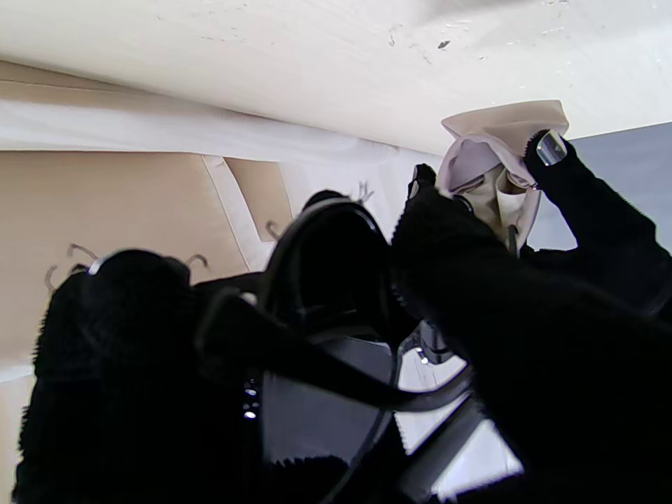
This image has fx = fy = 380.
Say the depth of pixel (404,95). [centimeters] 51.7cm
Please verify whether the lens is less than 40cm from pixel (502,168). Yep
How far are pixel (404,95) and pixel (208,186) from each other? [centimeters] 28.3cm
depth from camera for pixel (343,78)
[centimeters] 44.5cm
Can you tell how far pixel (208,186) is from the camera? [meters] 0.461m
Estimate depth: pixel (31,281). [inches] 12.6in
